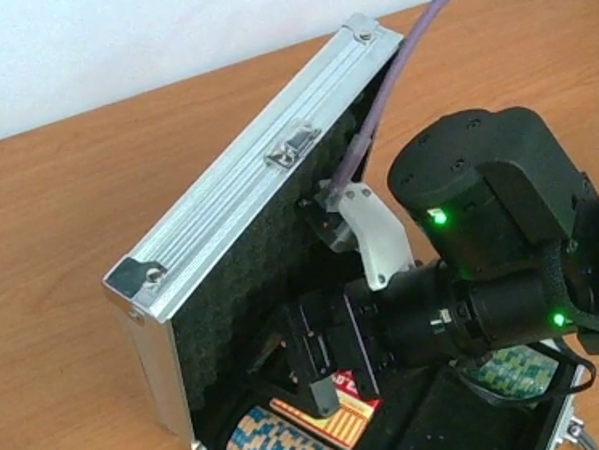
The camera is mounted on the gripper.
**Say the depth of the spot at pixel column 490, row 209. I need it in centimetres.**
The spot at pixel column 490, row 209 appears at a camera distance of 26.8 centimetres.

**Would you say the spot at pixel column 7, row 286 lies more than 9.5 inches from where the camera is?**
Yes.

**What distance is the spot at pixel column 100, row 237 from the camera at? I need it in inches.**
The range from the camera to the spot at pixel column 100, row 237 is 22.1 inches.

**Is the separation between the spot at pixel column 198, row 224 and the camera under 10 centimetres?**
No.

